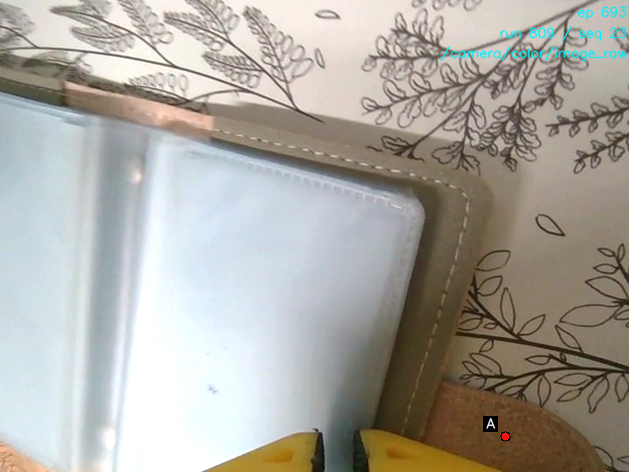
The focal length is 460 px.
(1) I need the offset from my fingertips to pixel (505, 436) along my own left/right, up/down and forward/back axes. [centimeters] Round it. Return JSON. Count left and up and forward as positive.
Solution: {"left_cm": -3, "up_cm": 1, "forward_cm": 0}
